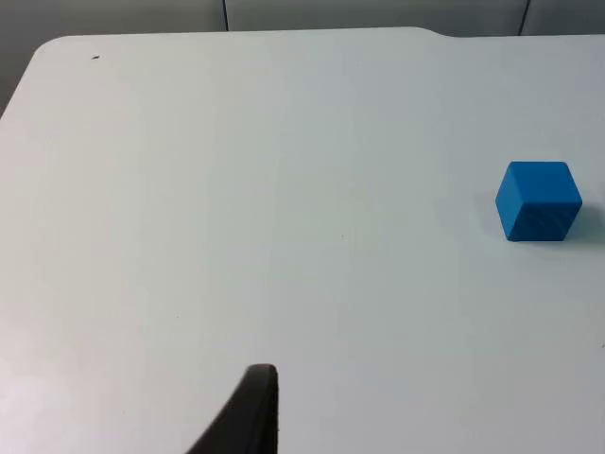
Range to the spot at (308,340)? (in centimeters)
45.4
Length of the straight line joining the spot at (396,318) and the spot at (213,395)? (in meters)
0.155
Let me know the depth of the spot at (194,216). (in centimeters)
54.4
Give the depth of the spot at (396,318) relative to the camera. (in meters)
0.466
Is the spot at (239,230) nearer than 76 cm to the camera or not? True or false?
true
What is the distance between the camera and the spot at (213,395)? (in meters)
0.426
